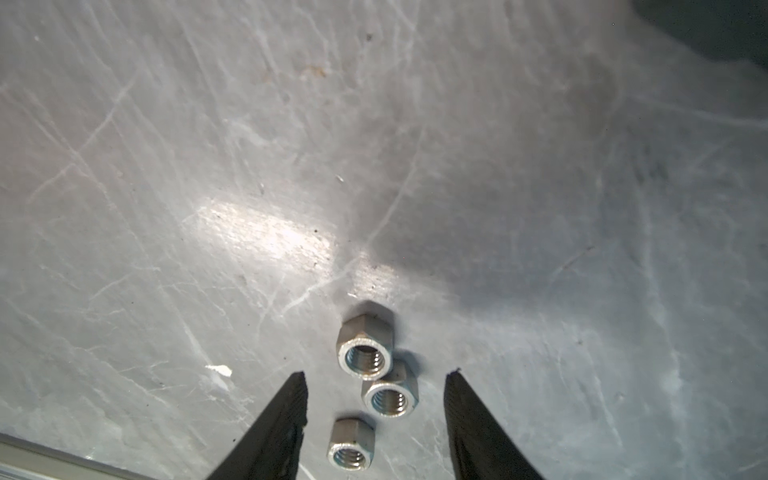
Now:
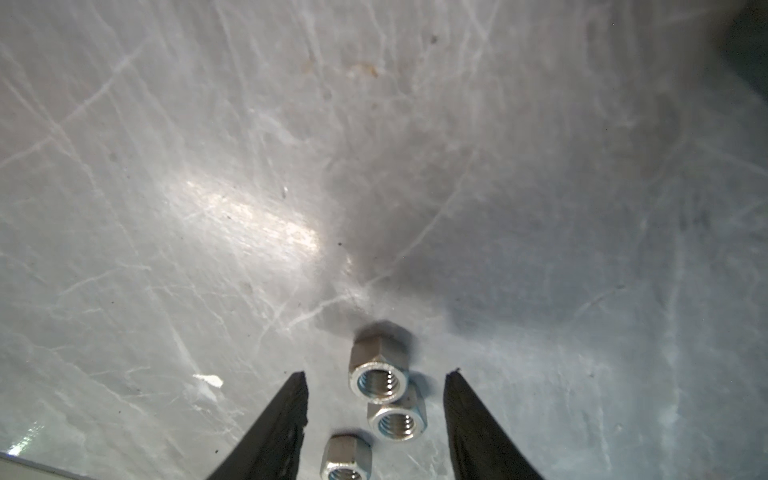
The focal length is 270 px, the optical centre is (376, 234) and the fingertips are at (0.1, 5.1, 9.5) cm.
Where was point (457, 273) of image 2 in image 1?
[426, 248]
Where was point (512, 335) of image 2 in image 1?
[491, 306]
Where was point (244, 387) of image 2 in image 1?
[250, 375]
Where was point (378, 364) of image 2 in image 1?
[361, 340]
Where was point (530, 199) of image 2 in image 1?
[483, 170]
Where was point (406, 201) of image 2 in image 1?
[368, 184]
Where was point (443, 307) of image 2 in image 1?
[419, 283]
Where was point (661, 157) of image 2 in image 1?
[602, 115]
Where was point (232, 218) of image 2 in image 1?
[221, 216]
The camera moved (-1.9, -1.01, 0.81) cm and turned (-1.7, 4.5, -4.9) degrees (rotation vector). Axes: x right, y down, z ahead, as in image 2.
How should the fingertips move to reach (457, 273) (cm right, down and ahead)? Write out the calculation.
Match in image 1: (426, 248)
Lens distortion: small
With the camera's turn undone = (426, 248) rotated by (1.7, -4.5, 4.9) degrees = (403, 243)
Shift in x = 403 − 457 = -54 px
Pixels from centre = 403 − 376 = 27 px
Depth = (focal length × move right − pixels from centre × move ahead) / shift = (270 × (-1.9) − 27 × 0.81) / (-54) = (-513 − 21.87) / (-54) = -534.87 / (-54) = 9.9 cm
Right of the camera = (x − centre x) × depth / focal length = (457 − 376) × 9.9 / 270 = 3.0 cm
Down from the camera = (y − centre y) × depth / focal length = (273 − 234) × 9.9 / 270 = 1.4 cm
Offset = (right, down, depth) − fingertips = (3.0, 1.4, 9.9) − (0.1, 5.1, 9.5) = (2.9, -3.7, 0.4) cm
Would closing now pinch that exact spot? no
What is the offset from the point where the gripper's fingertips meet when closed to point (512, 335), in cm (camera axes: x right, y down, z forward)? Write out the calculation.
Match in image 1: (491, 306)
Lens distortion: small
With the camera's turn undone = (491, 306) rotated by (1.7, -4.5, 4.9) degrees = (460, 304)
Shift in x = 460 − 512 = -52 px
Pixels from centre = 460 − 376 = 84 px
Depth = (focal length × move right − pixels from centre × move ahead) / shift = (270 × (-1.9) − 84 × 0.81) / (-52) = (-513 − 68.04) / (-52) = -581.04 / (-52) = 11.2 cm
Right of the camera ≈ 5.7 cm
Down from the camera ≈ 3.9 cm
Offset = (right, down, depth) − fingertips = (5.7, 3.9, 11.2) − (0.1, 5.1, 9.5) = (5.6, -1.2, 1.7) cm
Would closing now pinch that exact spot? no
